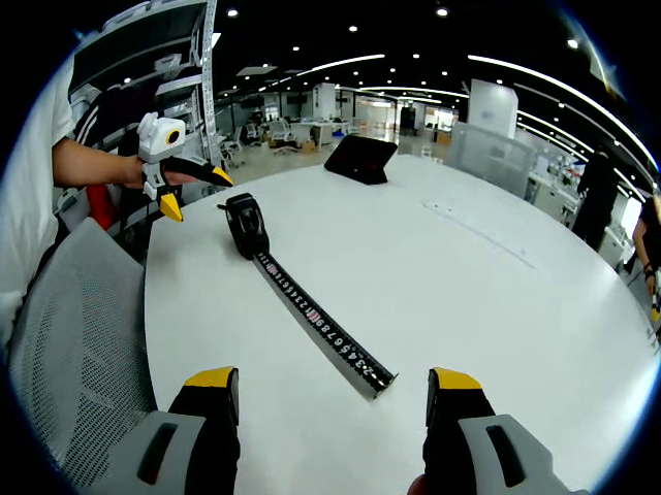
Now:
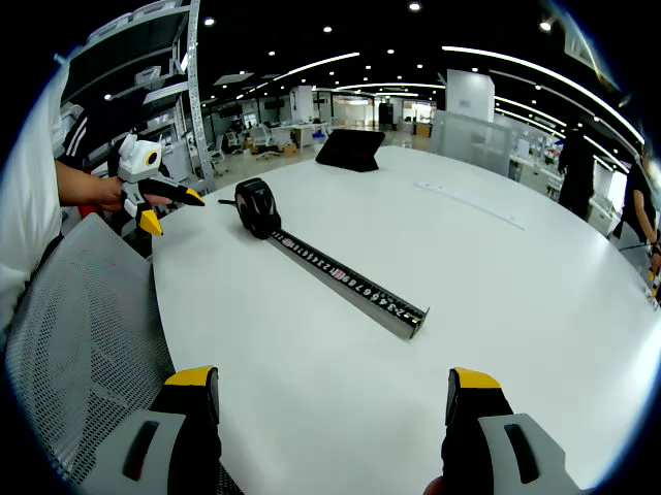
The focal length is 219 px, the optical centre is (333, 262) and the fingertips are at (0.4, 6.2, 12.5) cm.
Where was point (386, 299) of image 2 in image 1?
[356, 353]
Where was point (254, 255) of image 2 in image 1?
[238, 276]
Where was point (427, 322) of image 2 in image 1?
[394, 384]
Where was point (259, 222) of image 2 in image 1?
[245, 242]
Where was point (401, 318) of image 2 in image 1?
[367, 378]
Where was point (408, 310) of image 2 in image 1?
[377, 370]
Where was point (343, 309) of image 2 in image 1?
[313, 354]
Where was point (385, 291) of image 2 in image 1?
[357, 344]
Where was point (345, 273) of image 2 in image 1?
[320, 316]
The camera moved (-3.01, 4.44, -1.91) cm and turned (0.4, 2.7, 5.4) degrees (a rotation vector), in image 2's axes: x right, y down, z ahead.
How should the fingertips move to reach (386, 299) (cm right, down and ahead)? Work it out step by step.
In image 1: (356, 353)
Lens distortion: too large to triangulate
Estimated depth ≈ 19.8 cm
Right of the camera ≈ 4.9 cm
Down from the camera ≈ 3.5 cm
From the fingertips = (right, down, depth) − fingertips = (4.9, 3.5, 19.8) − (0.4, 6.2, 12.5) = (4.5, -2.7, 7.3) cm
Would closing now pinch that exact spot? no
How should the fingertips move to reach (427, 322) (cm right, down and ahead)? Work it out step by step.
In image 1: (394, 384)
Lens distortion: too large to triangulate
Estimated depth ≈ 18.4 cm
Right of the camera ≈ 8.6 cm
Down from the camera ≈ 5.5 cm
From the fingertips = (right, down, depth) − fingertips = (8.6, 5.5, 18.4) − (0.4, 6.2, 12.5) = (8.2, -0.7, 5.9) cm
Would closing now pinch that exact spot? no
